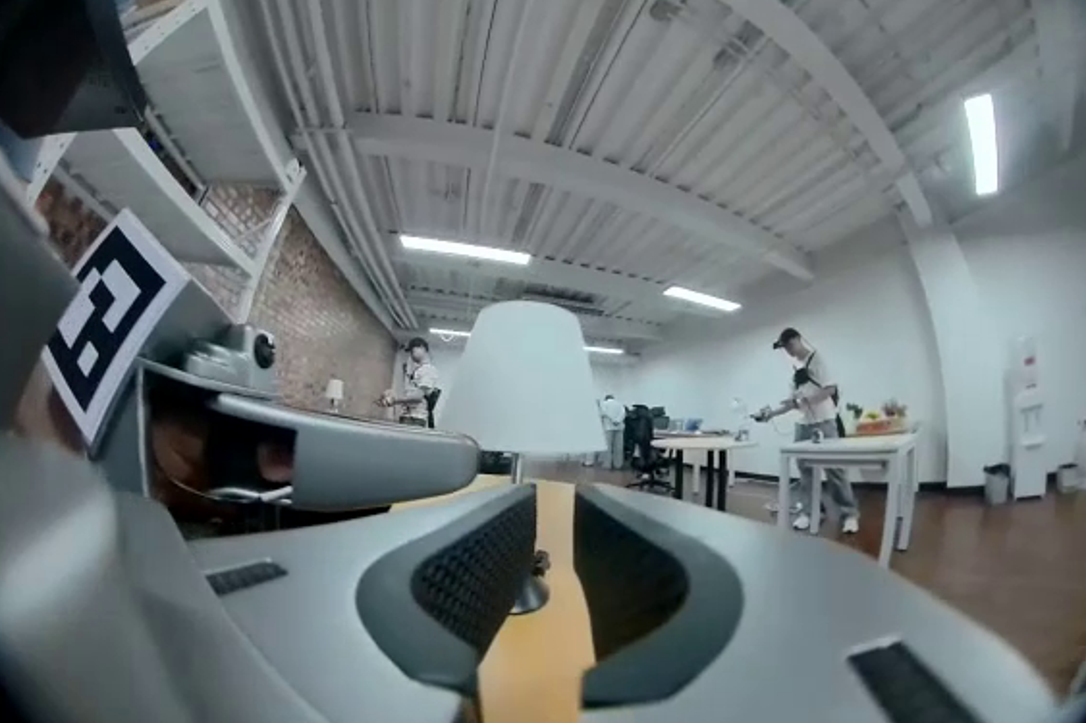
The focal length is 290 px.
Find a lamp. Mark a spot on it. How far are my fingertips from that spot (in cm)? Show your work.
Where the fingertips would meet: at (541, 471), depth ≈ 10.7 cm
Lamp: at (517, 386), depth ≈ 28.9 cm
Ahead = object depth - fingertip depth = 28.9 - 10.7 = 18.2 cm
Right of the fingertips ≈ -3.5 cm
Down from the fingertips ≈ -0.1 cm
Total distance = √(ahead² + right² + down²) = √(18.2² + (-3.5)² + (-0.1)²) = 18.5 cm
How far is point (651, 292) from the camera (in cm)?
389.9
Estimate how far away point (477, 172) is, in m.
2.150
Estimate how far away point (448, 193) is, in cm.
239.6
